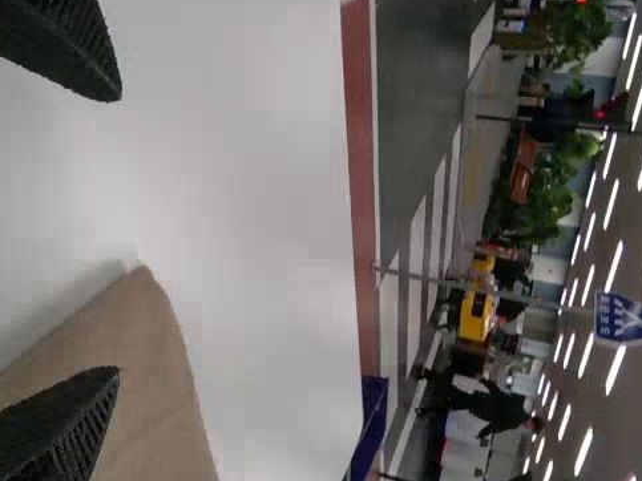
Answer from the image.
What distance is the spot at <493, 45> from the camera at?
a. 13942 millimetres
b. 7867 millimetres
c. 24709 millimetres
b
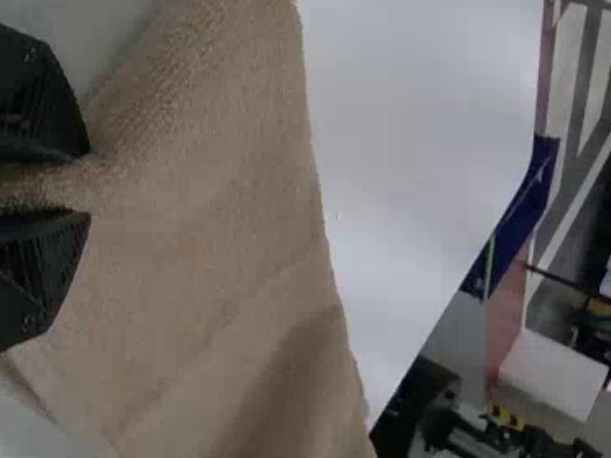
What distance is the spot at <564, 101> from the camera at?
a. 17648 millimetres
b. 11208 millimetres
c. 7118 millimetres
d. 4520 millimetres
d
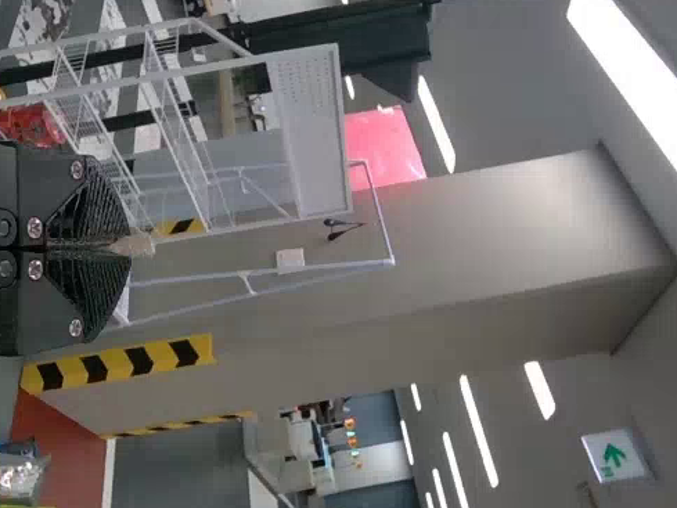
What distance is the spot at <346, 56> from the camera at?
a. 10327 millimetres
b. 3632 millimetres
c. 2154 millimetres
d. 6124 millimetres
c
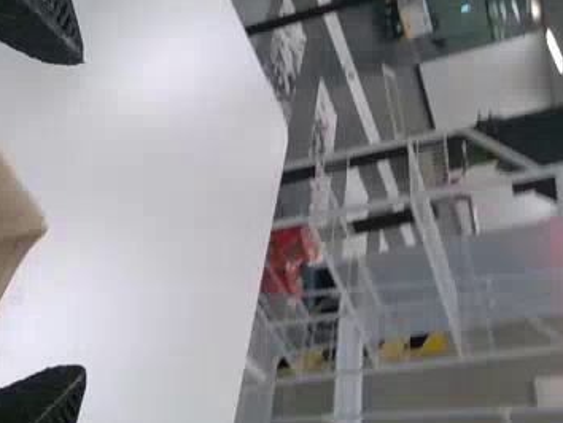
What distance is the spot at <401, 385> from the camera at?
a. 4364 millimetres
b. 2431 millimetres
b
